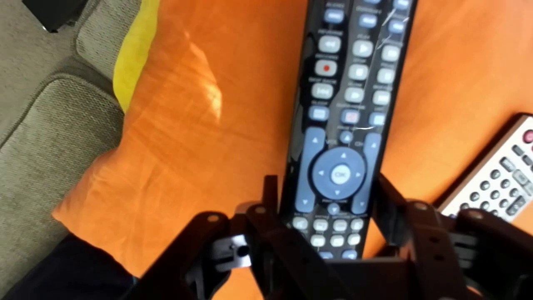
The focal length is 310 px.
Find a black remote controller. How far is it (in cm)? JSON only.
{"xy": [358, 29], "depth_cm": 12.7}
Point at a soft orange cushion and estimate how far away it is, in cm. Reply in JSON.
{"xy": [191, 161], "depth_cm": 20.0}
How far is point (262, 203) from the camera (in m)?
0.128
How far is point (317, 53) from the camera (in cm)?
13.1
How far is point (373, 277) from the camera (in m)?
0.089
